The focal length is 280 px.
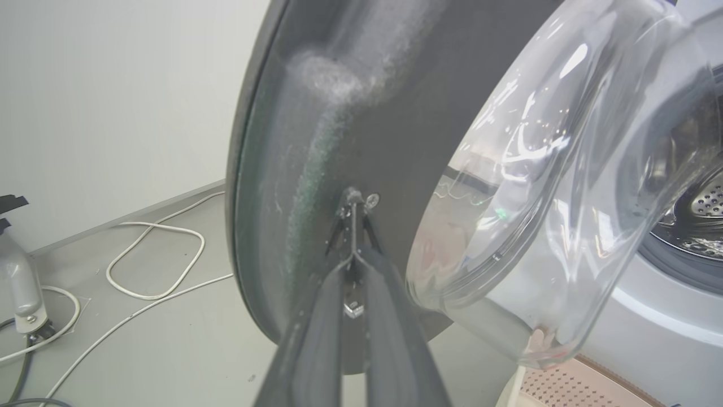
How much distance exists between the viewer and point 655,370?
1.492ft

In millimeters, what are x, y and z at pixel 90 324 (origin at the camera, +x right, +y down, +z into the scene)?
(-594, 284, 583)

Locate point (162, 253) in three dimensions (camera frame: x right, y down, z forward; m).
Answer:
(-0.535, 0.158, 0.745)

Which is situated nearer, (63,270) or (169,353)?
(169,353)

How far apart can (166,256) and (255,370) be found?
0.414 meters

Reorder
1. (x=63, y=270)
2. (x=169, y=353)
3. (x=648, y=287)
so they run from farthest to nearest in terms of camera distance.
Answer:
1. (x=63, y=270)
2. (x=169, y=353)
3. (x=648, y=287)

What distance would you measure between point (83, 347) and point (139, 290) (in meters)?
0.147

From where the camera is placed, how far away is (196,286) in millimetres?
677

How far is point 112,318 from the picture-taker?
23.49 inches

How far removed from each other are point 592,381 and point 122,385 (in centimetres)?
84.5

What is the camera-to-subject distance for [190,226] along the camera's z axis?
831mm

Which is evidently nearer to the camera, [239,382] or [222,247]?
[239,382]

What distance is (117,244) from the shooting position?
0.758 meters

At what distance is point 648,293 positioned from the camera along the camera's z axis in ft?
1.424

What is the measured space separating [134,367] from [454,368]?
0.644 m

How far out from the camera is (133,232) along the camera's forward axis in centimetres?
79.6

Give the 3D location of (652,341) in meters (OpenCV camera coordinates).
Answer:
(0.502, 0.250, 0.442)

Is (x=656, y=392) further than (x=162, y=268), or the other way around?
(x=162, y=268)

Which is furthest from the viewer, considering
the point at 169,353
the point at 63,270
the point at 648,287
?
the point at 63,270

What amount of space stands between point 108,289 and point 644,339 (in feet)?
3.676

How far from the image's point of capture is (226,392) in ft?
1.656

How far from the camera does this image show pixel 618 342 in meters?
0.480

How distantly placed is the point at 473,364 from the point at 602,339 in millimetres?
247
